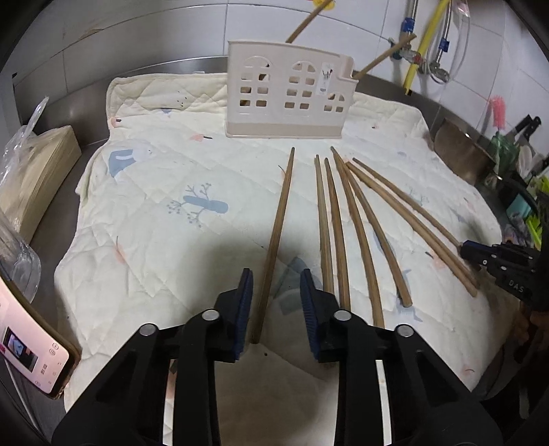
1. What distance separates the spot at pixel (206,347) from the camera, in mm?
About 61 millimeters.
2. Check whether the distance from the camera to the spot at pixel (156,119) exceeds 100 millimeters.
Yes.
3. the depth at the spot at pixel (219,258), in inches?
About 6.2 inches.
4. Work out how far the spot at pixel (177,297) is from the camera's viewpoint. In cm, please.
About 13.0 centimeters.
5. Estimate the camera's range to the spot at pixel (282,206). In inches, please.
About 7.9 inches.
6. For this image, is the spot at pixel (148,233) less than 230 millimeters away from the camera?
Yes.
